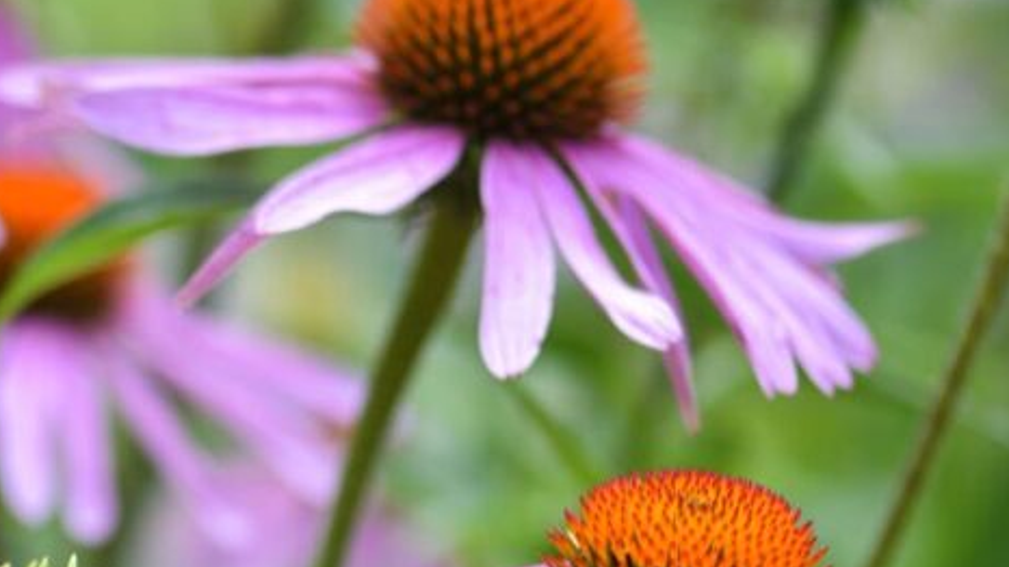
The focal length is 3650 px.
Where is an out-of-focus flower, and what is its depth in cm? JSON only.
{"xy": [531, 150], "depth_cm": 46.0}
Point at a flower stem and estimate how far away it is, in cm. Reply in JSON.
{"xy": [341, 537], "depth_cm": 45.1}
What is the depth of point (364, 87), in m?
0.470
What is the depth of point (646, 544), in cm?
37.5
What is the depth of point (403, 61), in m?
0.465
